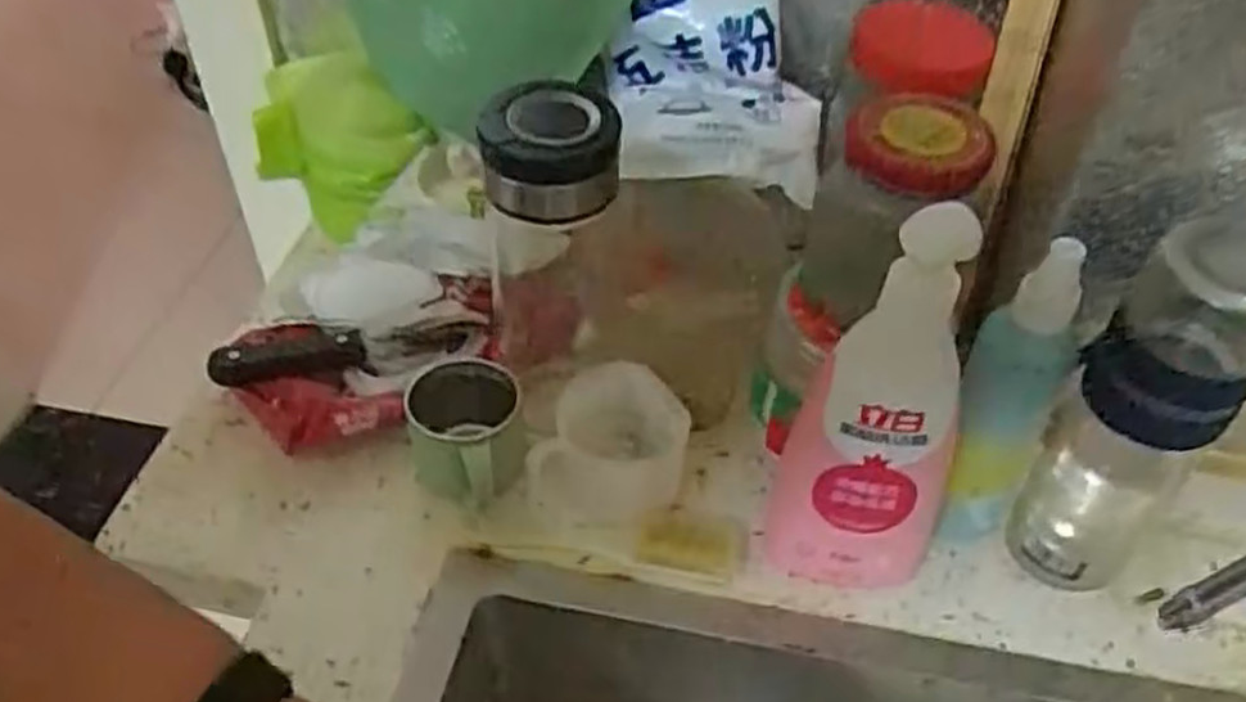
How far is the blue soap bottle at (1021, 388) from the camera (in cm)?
51.2
